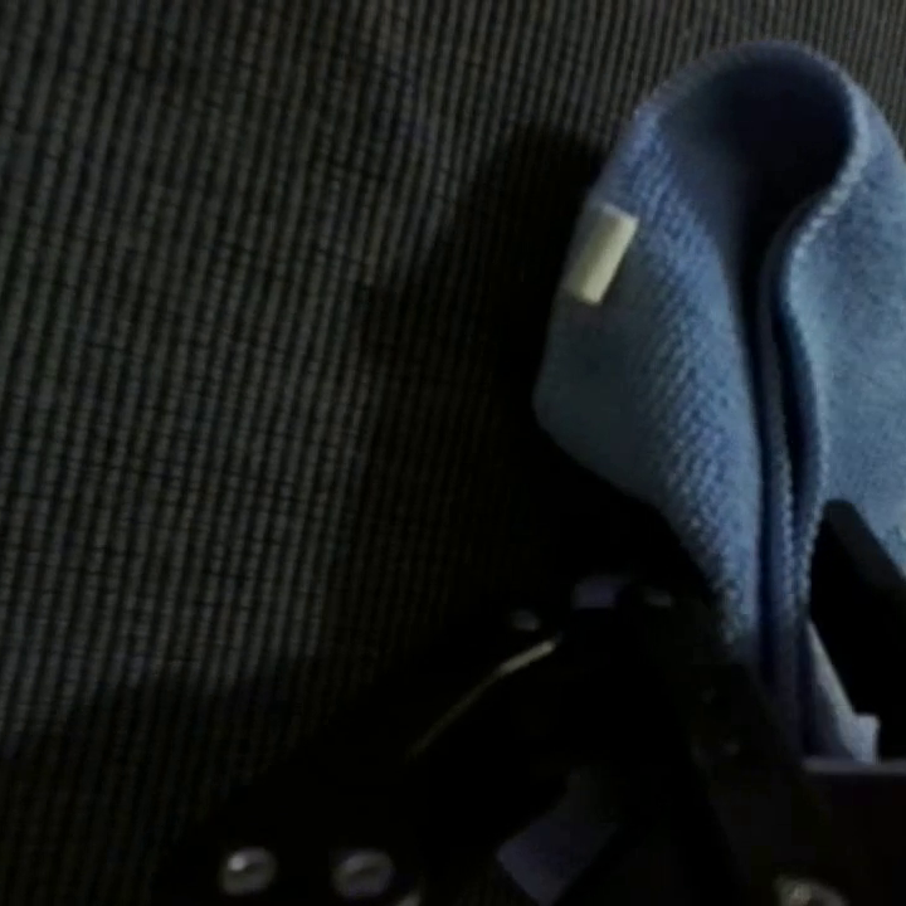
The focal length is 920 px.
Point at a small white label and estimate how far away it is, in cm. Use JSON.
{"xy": [593, 268], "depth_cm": 14.2}
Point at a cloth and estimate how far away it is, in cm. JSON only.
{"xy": [749, 385], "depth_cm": 14.0}
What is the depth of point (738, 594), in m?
0.136
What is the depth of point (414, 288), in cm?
15.2
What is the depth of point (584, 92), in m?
0.166
